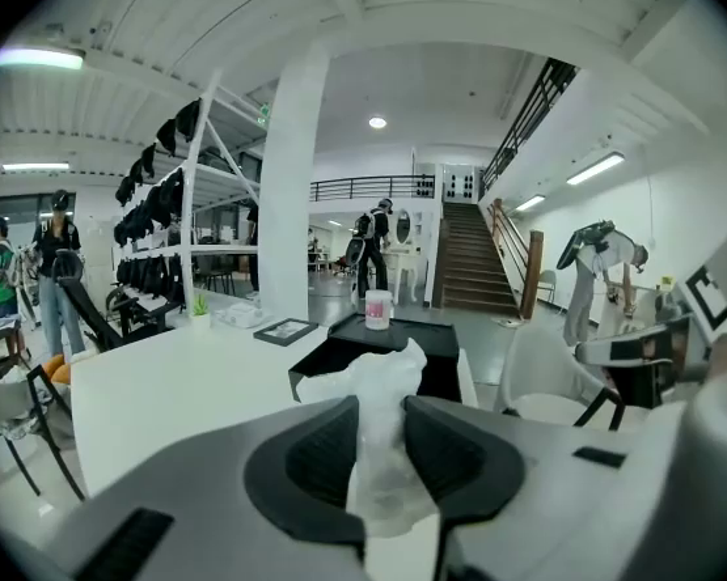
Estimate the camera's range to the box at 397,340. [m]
0.36 m from the camera.
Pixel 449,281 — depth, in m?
The depth is 3.18 m.
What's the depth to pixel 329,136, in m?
Close to 5.56 m.
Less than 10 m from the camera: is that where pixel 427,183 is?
yes
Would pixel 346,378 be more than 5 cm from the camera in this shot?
yes
